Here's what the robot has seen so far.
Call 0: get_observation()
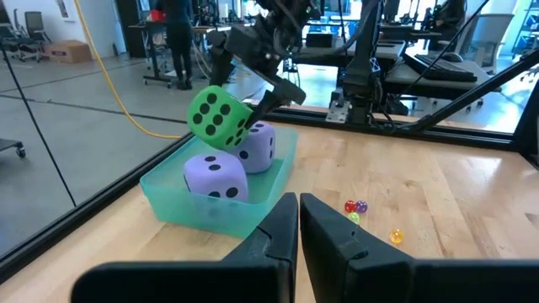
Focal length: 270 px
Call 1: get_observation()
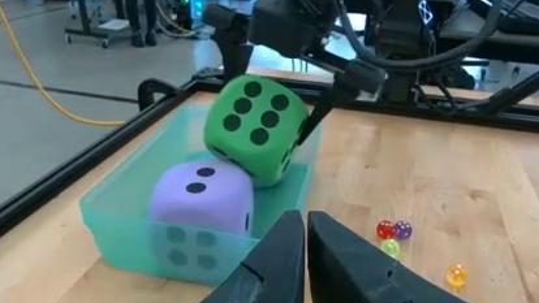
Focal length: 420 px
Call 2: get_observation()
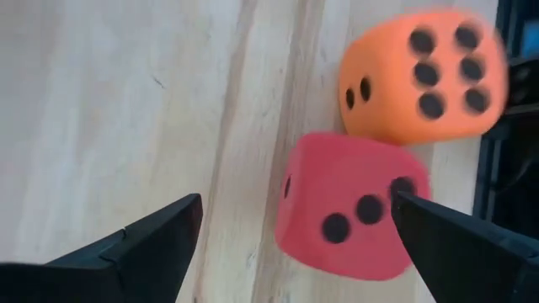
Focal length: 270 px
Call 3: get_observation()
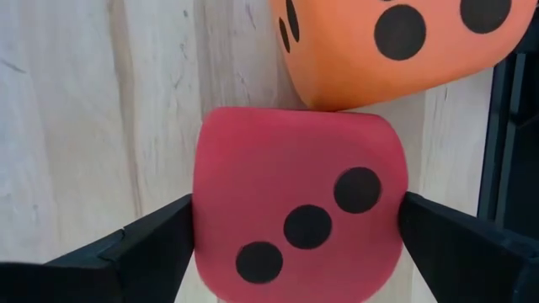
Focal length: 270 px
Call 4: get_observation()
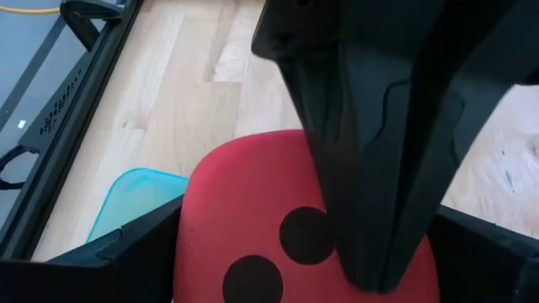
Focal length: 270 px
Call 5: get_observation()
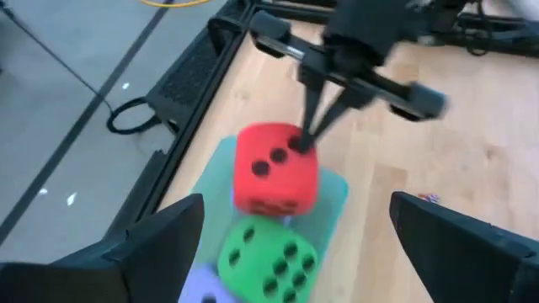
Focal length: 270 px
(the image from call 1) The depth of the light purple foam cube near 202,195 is 355 mm.
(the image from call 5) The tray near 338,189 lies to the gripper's right.
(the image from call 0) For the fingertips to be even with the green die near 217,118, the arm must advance 304 mm.
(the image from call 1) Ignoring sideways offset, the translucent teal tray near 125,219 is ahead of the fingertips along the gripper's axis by 200 mm.
